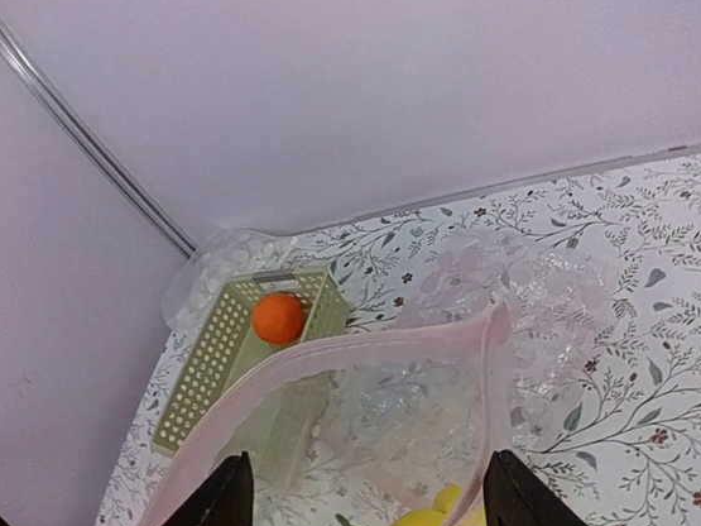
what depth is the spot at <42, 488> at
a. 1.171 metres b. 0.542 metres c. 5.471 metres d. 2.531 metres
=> b
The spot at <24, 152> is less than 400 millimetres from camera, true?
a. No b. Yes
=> a
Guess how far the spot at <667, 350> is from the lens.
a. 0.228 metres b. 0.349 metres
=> b
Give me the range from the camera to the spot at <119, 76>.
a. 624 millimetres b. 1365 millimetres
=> a
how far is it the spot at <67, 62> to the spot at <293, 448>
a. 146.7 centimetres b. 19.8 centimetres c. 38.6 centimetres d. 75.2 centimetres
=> d
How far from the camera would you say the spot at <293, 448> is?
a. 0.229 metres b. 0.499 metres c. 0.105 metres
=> b
